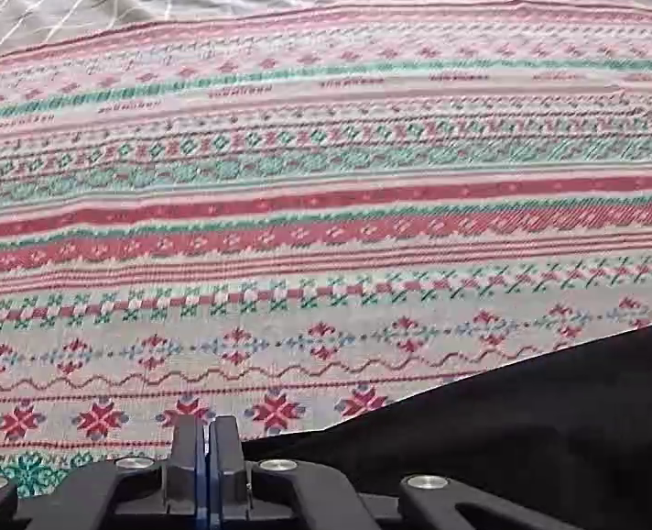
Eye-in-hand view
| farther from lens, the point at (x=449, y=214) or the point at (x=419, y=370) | The point at (x=449, y=214). |
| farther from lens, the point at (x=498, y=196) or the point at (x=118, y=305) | The point at (x=498, y=196). |
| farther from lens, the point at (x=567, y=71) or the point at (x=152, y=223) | The point at (x=567, y=71). |
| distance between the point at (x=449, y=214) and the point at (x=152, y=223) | 12 cm. |
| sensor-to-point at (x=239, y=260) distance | 25 cm. |
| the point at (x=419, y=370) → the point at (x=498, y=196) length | 11 cm. |
